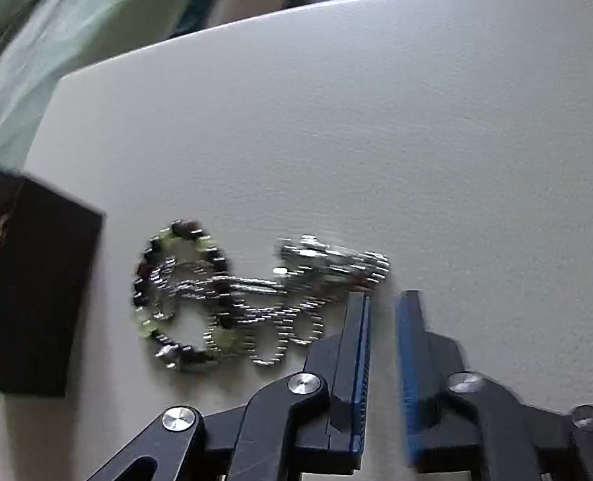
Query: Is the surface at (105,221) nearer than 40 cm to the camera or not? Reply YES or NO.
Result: YES.
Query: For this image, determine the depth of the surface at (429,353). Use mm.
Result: 85 mm.
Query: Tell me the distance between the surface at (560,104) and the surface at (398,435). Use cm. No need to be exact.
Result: 14 cm.
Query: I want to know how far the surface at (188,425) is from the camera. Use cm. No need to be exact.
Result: 7 cm.
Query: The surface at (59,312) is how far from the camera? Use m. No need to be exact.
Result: 0.21 m.
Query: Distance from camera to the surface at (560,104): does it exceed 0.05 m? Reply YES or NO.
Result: YES.
